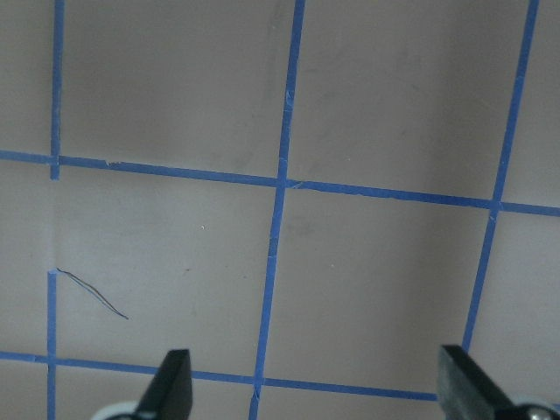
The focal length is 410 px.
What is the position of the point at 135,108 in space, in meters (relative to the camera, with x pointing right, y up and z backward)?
(-0.155, 0.108, -0.431)

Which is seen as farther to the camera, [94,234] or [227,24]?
[94,234]

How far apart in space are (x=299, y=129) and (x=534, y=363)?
396 mm

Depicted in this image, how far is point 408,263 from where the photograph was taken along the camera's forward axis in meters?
0.463

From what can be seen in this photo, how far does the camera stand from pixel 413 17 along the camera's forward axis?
415 mm

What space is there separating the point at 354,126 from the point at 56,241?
13.98 inches

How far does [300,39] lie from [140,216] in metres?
0.256

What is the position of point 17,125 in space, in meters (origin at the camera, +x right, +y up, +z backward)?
(-0.284, 0.091, -0.434)

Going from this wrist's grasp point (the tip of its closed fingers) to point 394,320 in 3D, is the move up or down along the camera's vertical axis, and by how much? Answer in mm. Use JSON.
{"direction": "down", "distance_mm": 72}

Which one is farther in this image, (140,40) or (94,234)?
(94,234)

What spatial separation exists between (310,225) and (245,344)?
0.162 metres

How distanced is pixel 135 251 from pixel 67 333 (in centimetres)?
13.2

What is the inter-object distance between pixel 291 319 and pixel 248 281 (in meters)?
0.068

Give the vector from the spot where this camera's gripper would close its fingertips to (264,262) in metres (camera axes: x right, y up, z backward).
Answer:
(-0.031, -0.002, -0.302)

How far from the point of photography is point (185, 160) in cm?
44.1

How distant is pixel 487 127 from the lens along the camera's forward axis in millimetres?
435

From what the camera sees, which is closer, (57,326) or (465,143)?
(465,143)

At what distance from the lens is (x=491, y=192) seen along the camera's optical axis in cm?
44.8

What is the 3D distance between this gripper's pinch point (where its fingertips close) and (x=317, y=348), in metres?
0.340

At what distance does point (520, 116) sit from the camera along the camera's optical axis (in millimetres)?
433

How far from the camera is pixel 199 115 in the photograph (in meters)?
0.433

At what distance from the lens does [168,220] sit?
1.488 feet

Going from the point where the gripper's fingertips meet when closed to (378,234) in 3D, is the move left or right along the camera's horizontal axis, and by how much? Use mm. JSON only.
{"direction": "right", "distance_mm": 97}

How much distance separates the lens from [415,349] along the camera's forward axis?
482 millimetres

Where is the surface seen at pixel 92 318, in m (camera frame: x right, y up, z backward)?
(-0.221, -0.126, -0.474)
